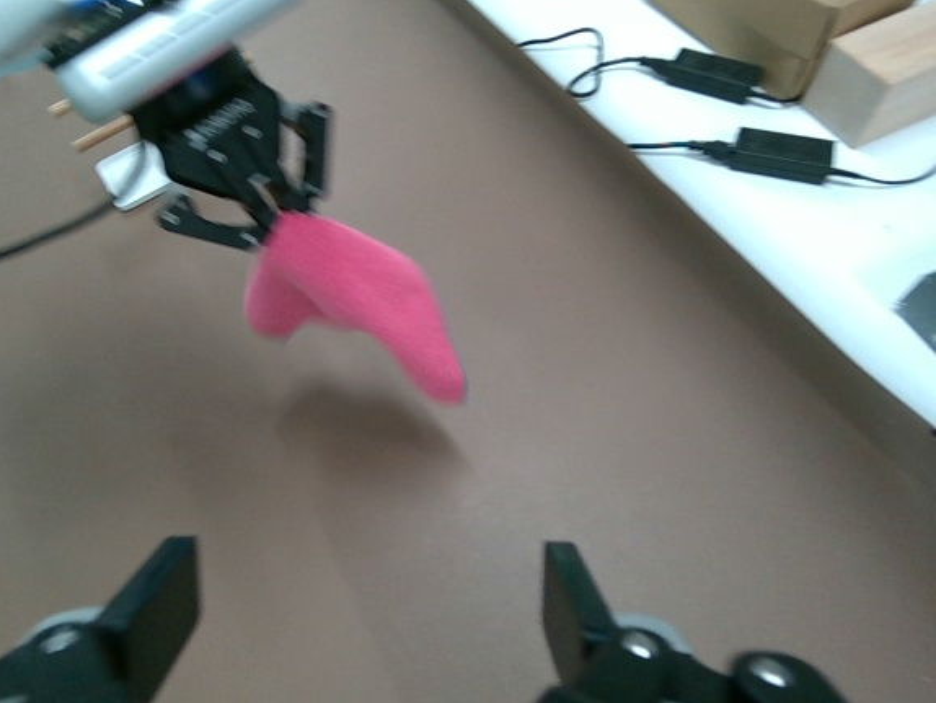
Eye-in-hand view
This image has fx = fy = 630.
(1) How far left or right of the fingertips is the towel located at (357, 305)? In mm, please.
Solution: 29 millimeters to the left
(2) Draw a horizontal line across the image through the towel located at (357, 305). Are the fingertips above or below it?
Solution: below
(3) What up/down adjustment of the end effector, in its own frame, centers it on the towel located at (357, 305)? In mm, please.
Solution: 42 millimeters up
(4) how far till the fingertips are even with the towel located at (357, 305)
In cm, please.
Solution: 28.6 centimeters
